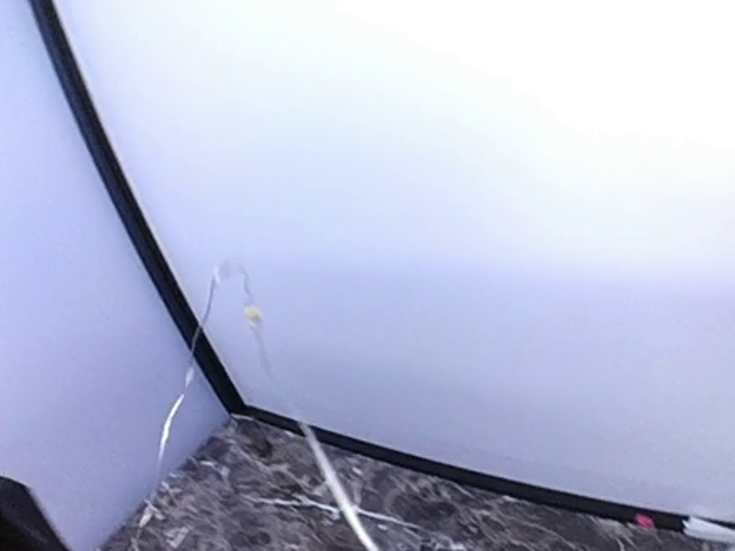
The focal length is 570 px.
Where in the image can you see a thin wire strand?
[348,508]

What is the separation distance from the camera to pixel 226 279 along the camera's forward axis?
0.82 metres

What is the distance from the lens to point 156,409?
0.93 m

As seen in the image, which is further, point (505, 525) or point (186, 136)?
point (186, 136)

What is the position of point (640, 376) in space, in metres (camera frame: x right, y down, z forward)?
(0.251, 0.094, 0.482)

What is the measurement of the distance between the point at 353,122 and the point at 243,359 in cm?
53.7

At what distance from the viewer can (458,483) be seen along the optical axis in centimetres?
68.6

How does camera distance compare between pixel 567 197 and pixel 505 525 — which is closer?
pixel 567 197

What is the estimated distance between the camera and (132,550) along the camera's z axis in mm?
752

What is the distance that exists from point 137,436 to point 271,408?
24.1 centimetres

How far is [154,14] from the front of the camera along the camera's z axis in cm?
61.1

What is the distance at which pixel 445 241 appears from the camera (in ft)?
1.77

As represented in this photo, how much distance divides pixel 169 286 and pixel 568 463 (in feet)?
2.22

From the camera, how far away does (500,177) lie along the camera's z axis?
0.47 meters

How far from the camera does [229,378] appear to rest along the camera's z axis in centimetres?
101.4

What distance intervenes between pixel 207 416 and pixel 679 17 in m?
0.97

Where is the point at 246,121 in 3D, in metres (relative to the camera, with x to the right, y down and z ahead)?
(-0.137, -0.171, 0.615)
